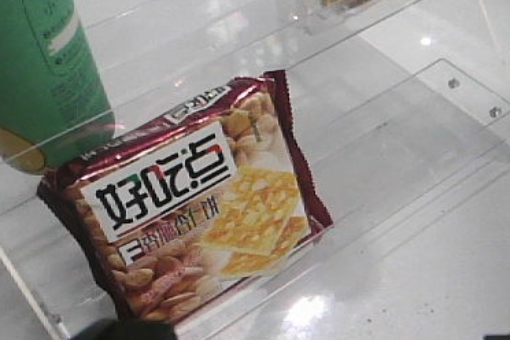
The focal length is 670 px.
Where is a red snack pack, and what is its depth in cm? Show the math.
Position in the image: (199, 200)
Edge pixels: (88, 260), (300, 151)
Size in the image = sqrt((300 - 88)^2 + (260 - 151)^2) = 238 px
Physical size: about 13.5 cm
Depth = focal length * physical size / size in the image = 670 * 13.5 / 238 = 38.0 cm
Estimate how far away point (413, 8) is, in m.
0.630
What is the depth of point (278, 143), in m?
0.389
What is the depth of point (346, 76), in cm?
57.1
